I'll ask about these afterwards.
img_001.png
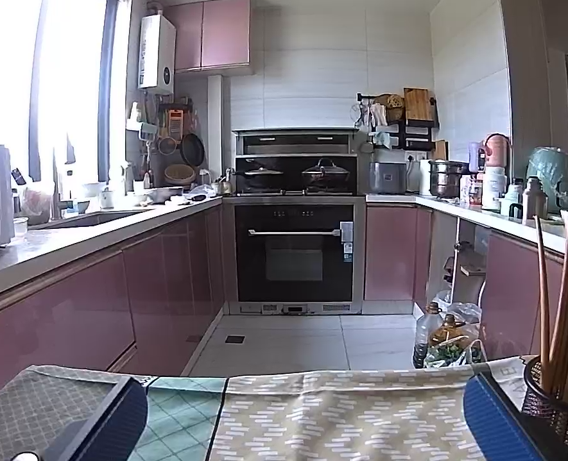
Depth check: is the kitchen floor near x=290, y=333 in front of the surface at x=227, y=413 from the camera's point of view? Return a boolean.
False

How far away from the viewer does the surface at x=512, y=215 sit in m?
~1.31 meters

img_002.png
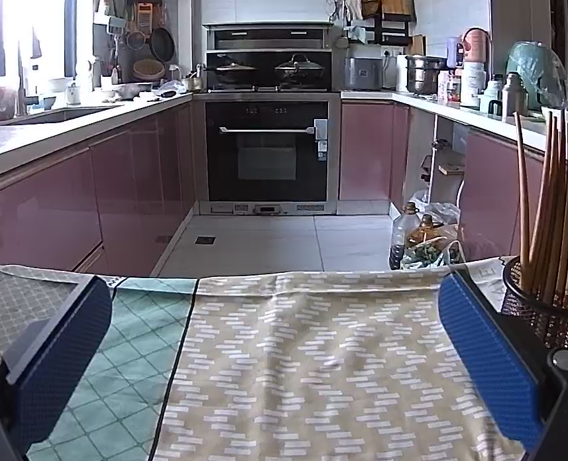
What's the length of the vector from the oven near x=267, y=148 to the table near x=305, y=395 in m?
~2.28 meters

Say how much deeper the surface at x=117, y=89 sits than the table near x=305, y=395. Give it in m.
~1.65 meters

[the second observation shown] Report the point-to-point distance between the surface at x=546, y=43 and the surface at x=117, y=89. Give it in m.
~3.33 meters

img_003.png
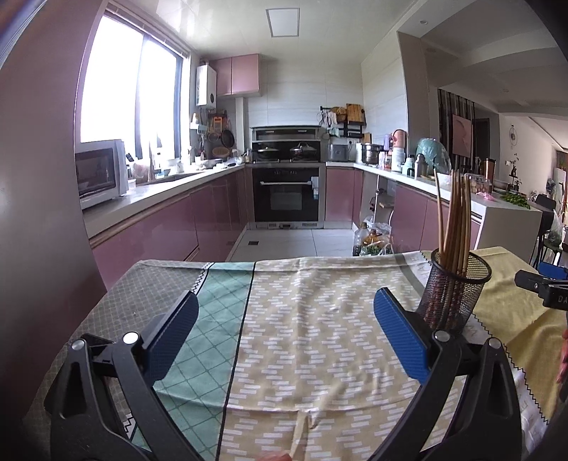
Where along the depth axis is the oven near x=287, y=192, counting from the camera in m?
~2.47 meters

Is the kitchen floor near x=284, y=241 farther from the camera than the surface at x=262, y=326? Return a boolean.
True

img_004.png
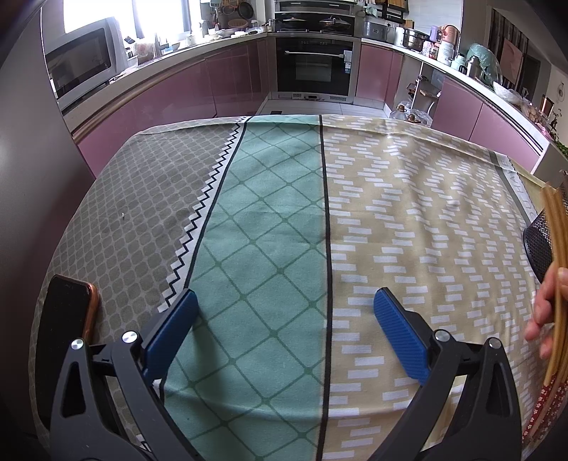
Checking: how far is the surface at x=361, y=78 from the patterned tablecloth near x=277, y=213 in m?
~2.36 meters

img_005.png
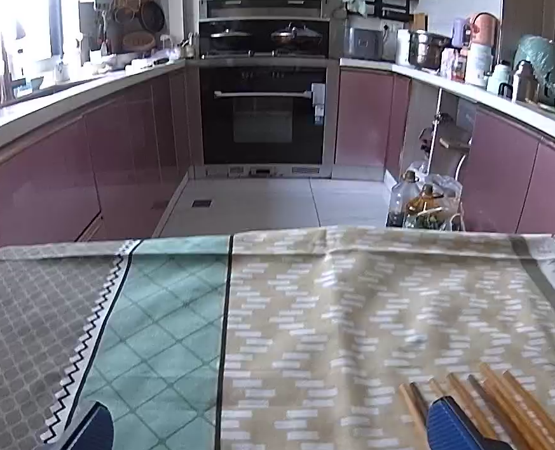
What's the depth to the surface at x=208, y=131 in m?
~2.38 meters

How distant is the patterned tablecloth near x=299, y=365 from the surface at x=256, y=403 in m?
~0.04 meters

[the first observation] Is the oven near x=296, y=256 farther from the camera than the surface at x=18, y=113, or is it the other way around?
The oven near x=296, y=256

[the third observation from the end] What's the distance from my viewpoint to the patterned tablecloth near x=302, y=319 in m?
~0.27 meters

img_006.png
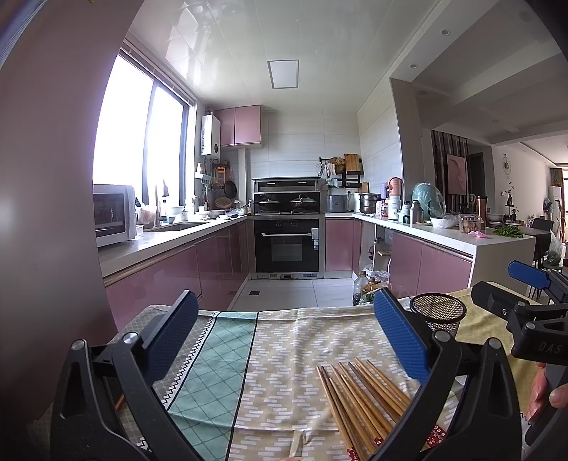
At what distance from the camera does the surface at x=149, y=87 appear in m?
~1.39 meters

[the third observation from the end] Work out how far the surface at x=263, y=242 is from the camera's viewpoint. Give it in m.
~0.14 meters

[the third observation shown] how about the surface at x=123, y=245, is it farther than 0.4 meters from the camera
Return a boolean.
True

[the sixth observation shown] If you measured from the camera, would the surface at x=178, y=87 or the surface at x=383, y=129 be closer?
The surface at x=178, y=87

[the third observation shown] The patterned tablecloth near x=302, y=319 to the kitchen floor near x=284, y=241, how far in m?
~2.02 meters

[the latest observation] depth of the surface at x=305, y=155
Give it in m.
~2.95 meters

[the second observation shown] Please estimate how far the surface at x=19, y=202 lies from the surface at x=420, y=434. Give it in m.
~0.85 meters

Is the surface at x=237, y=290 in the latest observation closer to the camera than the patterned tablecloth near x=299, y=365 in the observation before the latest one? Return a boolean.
False

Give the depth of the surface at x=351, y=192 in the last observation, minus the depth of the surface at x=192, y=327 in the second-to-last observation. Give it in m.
2.70 meters

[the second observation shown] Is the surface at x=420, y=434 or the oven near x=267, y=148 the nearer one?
The surface at x=420, y=434

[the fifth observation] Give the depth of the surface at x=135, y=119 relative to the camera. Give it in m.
~1.44 meters

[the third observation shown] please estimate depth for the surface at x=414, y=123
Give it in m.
~1.52 meters

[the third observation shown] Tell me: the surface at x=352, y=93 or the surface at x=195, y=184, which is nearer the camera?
The surface at x=195, y=184

